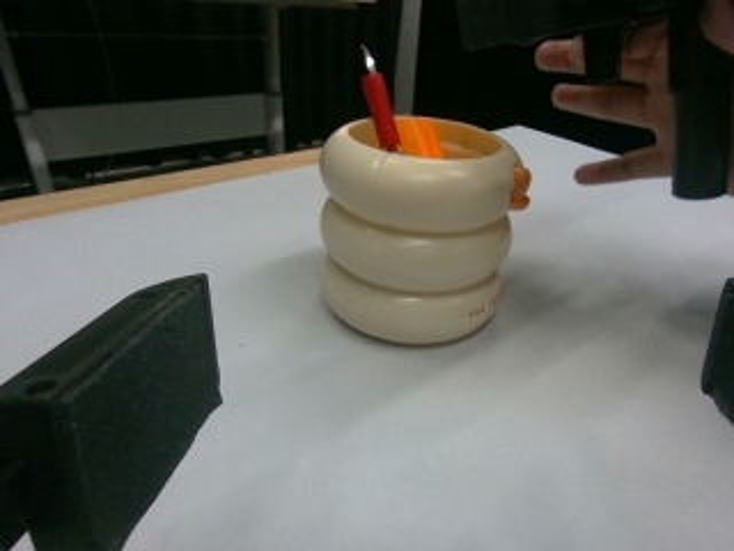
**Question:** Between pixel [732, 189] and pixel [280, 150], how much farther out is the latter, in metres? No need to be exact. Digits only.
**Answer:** 1.7

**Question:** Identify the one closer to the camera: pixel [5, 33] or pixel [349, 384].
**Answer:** pixel [349, 384]

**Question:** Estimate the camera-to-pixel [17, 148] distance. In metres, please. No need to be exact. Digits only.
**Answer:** 1.6

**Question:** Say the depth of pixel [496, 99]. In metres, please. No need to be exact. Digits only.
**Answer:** 1.3

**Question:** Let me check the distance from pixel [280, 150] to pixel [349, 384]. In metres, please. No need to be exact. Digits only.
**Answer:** 1.8

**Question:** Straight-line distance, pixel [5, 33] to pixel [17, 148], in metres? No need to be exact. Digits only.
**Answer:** 0.4

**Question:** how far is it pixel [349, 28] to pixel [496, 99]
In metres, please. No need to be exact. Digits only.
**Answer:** 1.3

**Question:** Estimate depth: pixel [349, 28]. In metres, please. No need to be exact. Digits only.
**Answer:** 2.3

